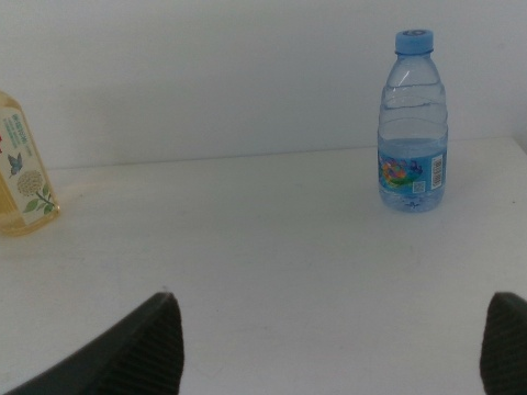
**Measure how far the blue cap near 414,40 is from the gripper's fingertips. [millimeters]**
Close to 363 millimeters.

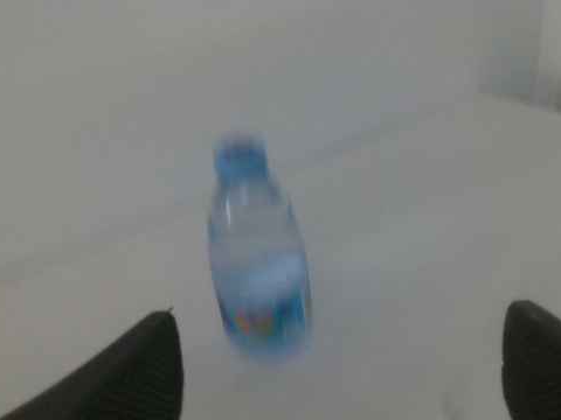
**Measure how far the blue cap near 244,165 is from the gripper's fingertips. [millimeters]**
Close to 205 millimeters.

